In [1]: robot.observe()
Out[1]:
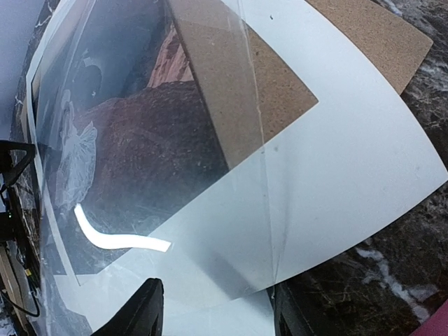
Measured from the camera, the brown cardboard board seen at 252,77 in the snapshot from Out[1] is four inches away.
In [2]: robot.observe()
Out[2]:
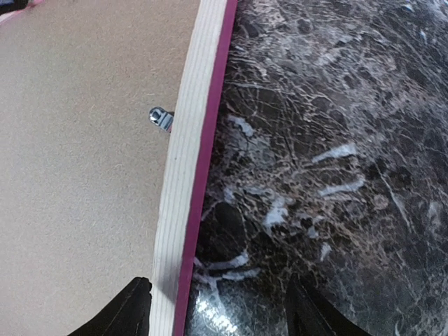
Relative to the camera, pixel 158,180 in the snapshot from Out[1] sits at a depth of five inches.
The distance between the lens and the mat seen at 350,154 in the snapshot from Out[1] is three inches.
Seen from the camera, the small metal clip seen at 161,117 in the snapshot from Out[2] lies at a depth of five inches.
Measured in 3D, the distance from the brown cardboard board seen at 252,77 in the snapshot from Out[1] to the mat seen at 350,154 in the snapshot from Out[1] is two inches.
